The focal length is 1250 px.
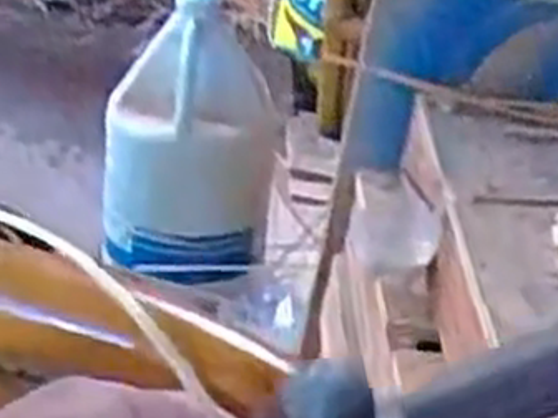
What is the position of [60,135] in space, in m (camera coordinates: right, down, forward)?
(-0.255, -0.086, 1.451)

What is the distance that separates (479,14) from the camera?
0.883 meters

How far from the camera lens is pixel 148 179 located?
111.2 centimetres

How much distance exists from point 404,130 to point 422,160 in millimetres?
64

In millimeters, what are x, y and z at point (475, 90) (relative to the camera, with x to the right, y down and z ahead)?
(141, -85, 903)

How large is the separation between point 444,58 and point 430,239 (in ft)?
0.564

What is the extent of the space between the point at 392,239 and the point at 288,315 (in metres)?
0.298

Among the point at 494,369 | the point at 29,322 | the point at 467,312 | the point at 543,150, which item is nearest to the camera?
the point at 494,369

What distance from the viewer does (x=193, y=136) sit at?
1.080m

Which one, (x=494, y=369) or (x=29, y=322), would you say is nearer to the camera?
(x=494, y=369)

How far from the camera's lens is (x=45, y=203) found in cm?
139.4

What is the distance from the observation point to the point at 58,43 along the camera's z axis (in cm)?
172.2

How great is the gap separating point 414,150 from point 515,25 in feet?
0.372

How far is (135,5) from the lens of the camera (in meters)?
2.187

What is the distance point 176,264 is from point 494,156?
0.346m

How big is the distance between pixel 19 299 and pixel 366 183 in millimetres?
673

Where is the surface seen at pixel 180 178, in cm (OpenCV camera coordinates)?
(-8.8, -2.7, 111.7)

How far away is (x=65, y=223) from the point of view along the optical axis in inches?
54.96

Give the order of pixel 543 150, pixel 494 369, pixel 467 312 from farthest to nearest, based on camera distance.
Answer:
pixel 543 150
pixel 467 312
pixel 494 369

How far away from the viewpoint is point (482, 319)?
2.286 ft

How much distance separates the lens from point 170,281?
3.595 feet

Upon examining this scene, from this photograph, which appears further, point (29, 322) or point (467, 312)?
point (467, 312)
